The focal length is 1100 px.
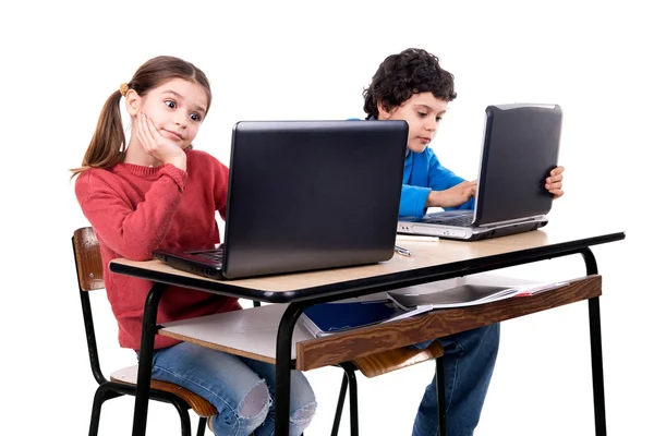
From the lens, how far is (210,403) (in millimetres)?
2432

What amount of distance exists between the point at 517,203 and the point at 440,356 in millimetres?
437

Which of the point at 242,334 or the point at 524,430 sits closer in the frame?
the point at 242,334

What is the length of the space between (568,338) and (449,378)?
119 centimetres

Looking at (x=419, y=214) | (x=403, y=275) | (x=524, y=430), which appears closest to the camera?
(x=403, y=275)

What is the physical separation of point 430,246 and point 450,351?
1.90 ft

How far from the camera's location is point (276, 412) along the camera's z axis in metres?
2.12

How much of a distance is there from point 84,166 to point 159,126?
0.64 ft

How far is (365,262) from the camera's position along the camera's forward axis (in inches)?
91.5

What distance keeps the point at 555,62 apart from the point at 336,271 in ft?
7.80

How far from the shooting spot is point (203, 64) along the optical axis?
4.09 meters

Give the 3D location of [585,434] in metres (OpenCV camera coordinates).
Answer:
(0.89, 0.74, 3.76)

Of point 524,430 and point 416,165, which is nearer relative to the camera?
point 416,165

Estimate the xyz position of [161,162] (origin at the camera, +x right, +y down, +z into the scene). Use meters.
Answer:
(-0.40, -0.13, 2.67)

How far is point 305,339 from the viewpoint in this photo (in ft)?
7.54

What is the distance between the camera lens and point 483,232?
2691mm

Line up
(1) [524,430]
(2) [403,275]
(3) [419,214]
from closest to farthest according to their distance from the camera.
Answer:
(2) [403,275]
(3) [419,214]
(1) [524,430]

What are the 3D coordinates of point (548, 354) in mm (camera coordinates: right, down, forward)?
(840, 518, 4156)

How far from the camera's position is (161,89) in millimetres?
2580

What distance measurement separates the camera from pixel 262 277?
2.15 metres

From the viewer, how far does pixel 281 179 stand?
6.94 ft

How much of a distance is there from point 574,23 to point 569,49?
107 millimetres

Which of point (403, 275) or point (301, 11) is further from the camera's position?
point (301, 11)
